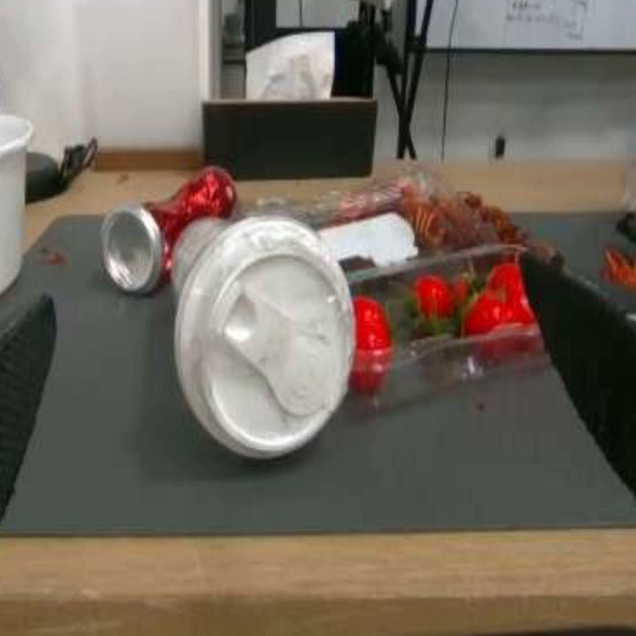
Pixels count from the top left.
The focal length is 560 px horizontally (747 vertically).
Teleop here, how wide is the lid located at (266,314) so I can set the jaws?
It's about 8.8 centimetres across.
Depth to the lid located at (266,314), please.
Its depth is about 26.6 centimetres.
